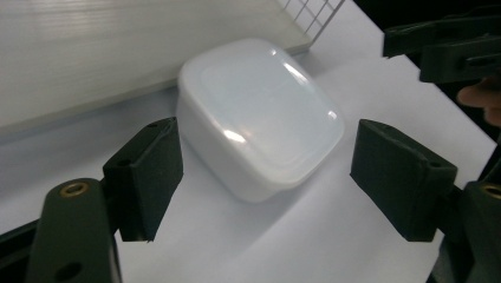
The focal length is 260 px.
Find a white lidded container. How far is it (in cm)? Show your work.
Pixel: (260, 112)
Opposite edges: (201, 54), (307, 177)
Size in the image = sqrt((307 - 201)**2 + (177 - 54)**2) = 162 px
Actual size ~ 12.2 cm
Depth = focal length * actual size / size in the image = 260 * 12.2 / 162 = 19.6 cm
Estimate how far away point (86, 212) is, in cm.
6.1
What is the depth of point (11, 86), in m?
0.184
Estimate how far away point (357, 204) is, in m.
0.270
